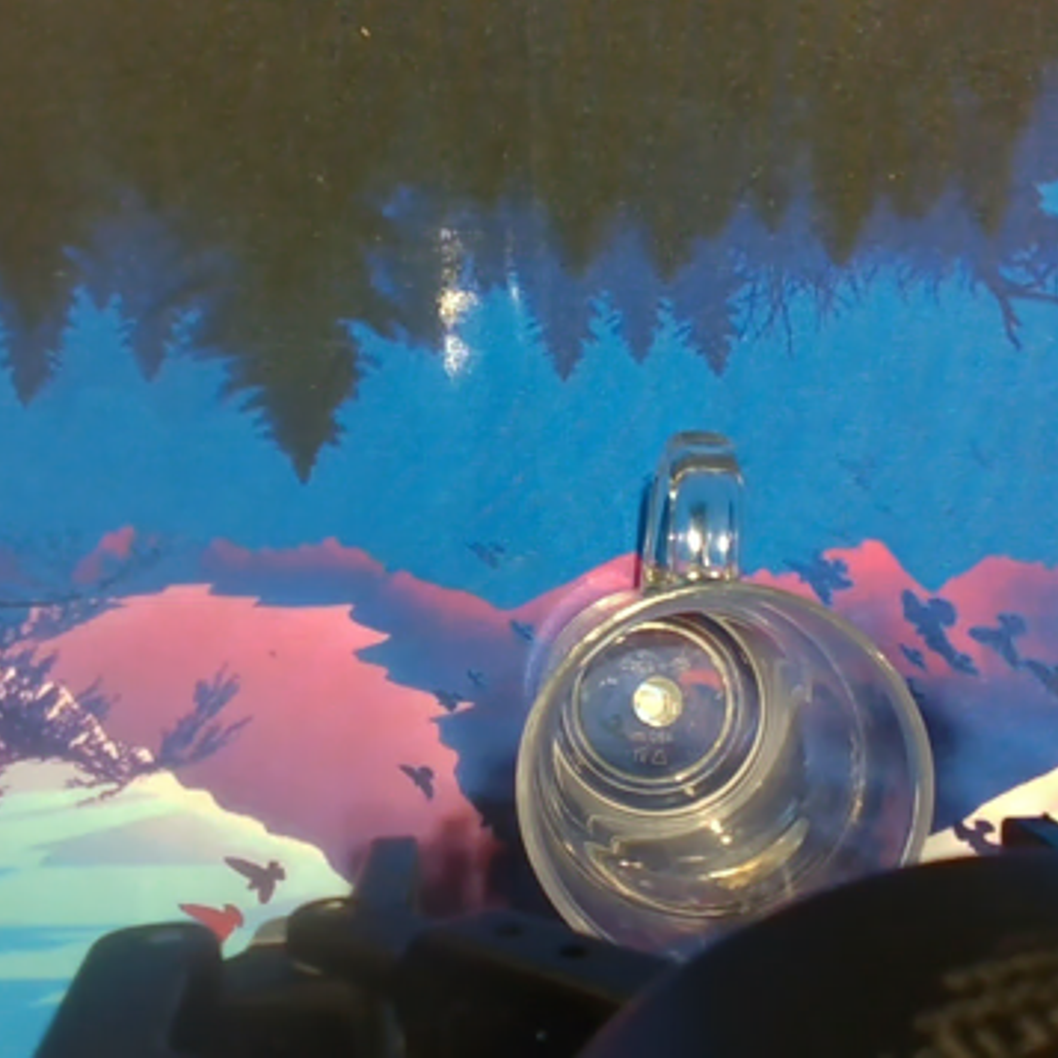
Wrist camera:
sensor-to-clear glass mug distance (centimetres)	42.1
